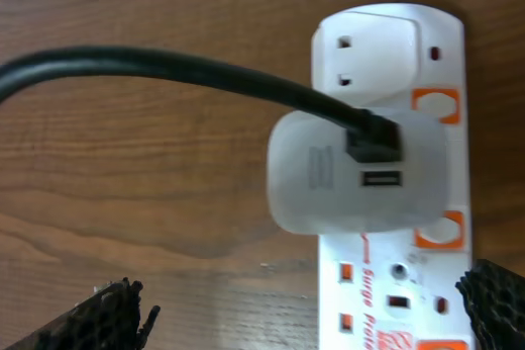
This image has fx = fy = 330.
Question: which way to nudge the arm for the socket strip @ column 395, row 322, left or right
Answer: Looks like right.

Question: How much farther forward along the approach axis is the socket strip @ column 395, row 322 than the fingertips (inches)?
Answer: Close to 1.2 in.

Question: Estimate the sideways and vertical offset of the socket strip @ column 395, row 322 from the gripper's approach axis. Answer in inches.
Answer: It's 1.8 in right and 1.7 in down in the gripper's frame.

